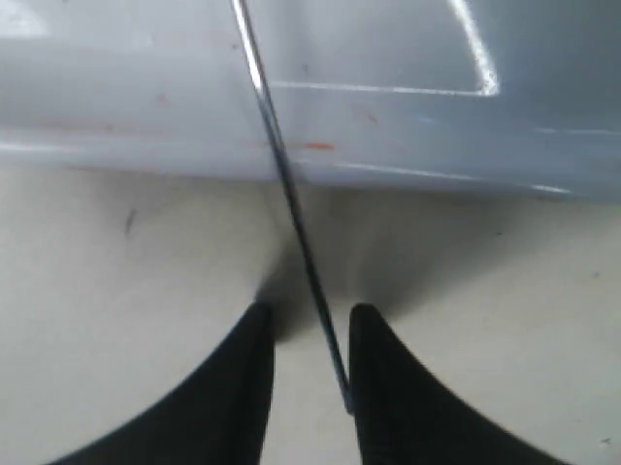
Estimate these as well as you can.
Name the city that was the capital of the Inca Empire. Cusco
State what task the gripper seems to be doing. Picking up or handling a thin rod
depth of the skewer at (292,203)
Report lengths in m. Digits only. 0.109
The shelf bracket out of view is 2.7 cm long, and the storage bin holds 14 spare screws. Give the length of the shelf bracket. The shelf bracket is 2.7 cm long.
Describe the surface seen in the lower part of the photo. It is a plain, pale grey or off-white surface with a few small dark marks.
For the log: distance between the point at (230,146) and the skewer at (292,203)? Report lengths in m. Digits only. 0.024
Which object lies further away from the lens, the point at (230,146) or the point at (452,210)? point at (452,210)
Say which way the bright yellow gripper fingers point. The gripper fingers are black rather than bright yellow, and they point up into the photo from the bottom edge.
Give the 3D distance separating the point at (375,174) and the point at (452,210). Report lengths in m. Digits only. 0.028
